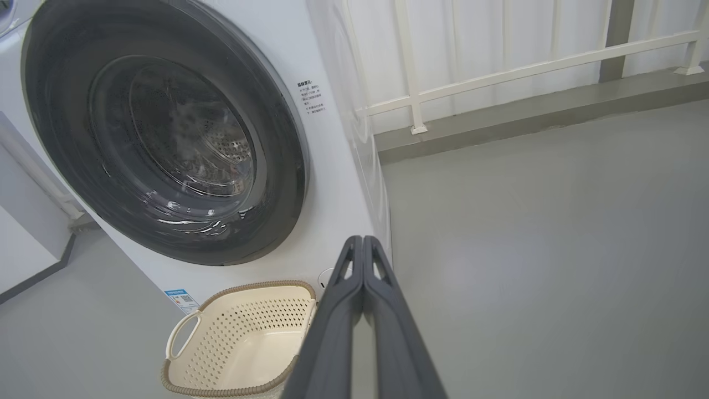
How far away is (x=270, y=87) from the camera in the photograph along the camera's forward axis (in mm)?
350

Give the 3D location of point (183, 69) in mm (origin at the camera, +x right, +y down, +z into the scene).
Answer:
(-241, -182, 376)

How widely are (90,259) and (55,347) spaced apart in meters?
0.532

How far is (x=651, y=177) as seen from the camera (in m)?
0.677

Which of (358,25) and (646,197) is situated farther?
(358,25)

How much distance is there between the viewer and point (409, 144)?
3.402ft

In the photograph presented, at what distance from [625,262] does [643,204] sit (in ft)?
0.720

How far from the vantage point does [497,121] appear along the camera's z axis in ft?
3.639

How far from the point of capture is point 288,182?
41.8 cm

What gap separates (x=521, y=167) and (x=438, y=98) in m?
0.437

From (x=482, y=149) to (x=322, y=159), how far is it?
2.775 ft

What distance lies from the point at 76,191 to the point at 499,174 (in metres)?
1.077

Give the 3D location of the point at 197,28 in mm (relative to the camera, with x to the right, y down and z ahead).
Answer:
(-190, -206, 322)

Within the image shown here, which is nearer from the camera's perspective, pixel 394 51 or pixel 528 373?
pixel 528 373

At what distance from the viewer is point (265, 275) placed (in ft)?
1.947

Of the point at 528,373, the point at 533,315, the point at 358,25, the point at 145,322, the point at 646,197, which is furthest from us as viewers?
the point at 358,25

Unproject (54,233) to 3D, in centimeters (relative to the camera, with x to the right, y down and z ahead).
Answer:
(-144.0, 17.0, 123.4)

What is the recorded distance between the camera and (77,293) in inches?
38.64

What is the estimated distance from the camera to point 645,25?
937 millimetres

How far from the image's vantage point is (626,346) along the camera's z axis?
397 mm

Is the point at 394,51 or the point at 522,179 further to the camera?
the point at 394,51

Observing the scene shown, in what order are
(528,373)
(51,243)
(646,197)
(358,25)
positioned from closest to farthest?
(528,373) → (646,197) → (358,25) → (51,243)

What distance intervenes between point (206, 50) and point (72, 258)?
156.7 cm
